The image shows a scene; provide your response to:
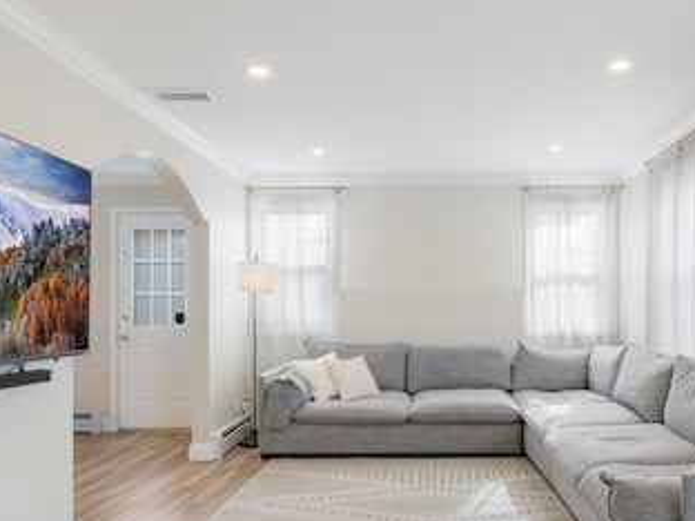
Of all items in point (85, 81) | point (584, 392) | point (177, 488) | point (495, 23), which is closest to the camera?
point (495, 23)

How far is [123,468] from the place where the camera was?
4.57m

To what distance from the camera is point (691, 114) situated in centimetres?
384

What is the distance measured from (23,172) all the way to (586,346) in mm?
4703

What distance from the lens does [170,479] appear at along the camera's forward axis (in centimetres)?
425

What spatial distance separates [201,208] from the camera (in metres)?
4.87

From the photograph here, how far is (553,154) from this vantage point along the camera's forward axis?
4.93 m

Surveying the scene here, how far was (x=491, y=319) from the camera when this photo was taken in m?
5.62

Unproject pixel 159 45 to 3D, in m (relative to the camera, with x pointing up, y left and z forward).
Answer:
(1.04, 0.90, 3.15)

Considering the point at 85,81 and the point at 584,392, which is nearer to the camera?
the point at 85,81

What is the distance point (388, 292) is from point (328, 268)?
2.07ft

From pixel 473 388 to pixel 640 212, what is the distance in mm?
2153

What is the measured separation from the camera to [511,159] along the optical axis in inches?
200

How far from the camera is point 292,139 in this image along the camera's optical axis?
4.76 metres

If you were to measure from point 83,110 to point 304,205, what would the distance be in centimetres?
278

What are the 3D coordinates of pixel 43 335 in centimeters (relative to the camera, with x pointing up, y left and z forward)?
(-34, 129, 272)

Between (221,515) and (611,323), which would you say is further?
(611,323)

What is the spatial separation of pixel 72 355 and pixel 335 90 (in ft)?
6.65

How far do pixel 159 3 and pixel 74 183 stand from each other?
0.91 metres

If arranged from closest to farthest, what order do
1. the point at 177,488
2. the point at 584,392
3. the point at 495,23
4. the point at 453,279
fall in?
the point at 495,23 → the point at 177,488 → the point at 584,392 → the point at 453,279

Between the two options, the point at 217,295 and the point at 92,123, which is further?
the point at 217,295

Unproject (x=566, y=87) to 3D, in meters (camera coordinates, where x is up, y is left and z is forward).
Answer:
(1.01, -1.31, 3.43)

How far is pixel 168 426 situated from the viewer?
5.96 metres
